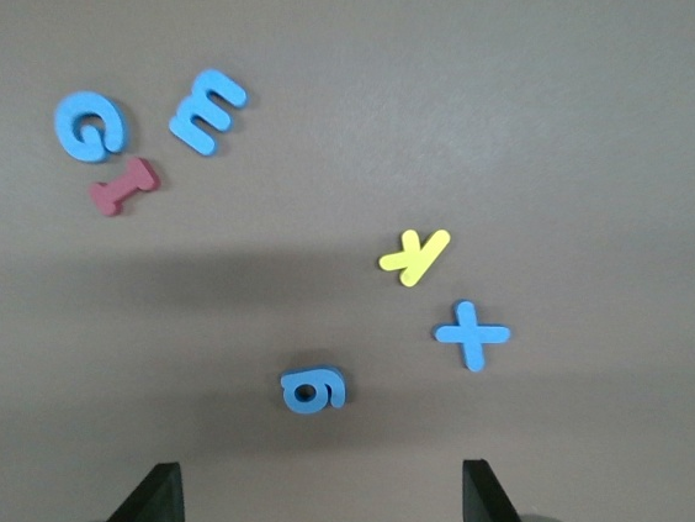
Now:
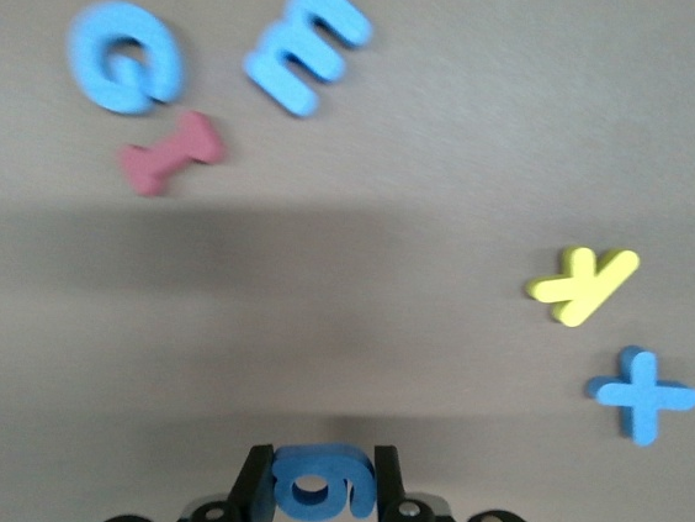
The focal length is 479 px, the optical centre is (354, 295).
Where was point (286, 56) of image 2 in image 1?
[195, 117]
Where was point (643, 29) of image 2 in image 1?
[433, 80]
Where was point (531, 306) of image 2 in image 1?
[382, 275]
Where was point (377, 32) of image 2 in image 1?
[254, 96]
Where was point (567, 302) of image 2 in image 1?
[403, 269]
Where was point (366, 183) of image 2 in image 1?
[258, 197]
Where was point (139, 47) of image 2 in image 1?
[99, 118]
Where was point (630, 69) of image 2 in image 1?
[428, 107]
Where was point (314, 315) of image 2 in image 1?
[232, 290]
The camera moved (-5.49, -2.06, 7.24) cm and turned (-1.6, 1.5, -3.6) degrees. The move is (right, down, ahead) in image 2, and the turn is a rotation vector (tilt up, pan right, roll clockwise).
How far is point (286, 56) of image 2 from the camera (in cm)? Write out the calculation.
In image 1: (195, 117)
Lens distortion: small
Without the rotation = (195, 117) rotated by (1.6, -1.5, 3.6) degrees = (191, 90)
Disparity in x = 191 − 286 = -95 px
Pixels from centre = 191 − 354 = -163 px
Depth = (focal length × move right − pixels from centre × move ahead) / disparity = (479 × (-5.49) − (-163) × 7.24) / (-95) = (-2629.71 − (-1180.12)) / (-95) = -1449.59 / (-95) = 15.3 cm
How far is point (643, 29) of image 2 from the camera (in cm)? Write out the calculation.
In image 1: (433, 80)
Lens distortion: small
Without the rotation = (433, 80) rotated by (1.6, -1.5, 3.6) degrees = (435, 70)
Disparity in x = 435 − 643 = -208 px
Pixels from centre = 435 − 354 = 81 px
Depth = (focal length × move right − pixels from centre × move ahead) / disparity = (479 × (-5.49) − 81 × 7.24) / (-208) = (-2629.71 − 586.44) / (-208) = -3216.15 / (-208) = 15.5 cm
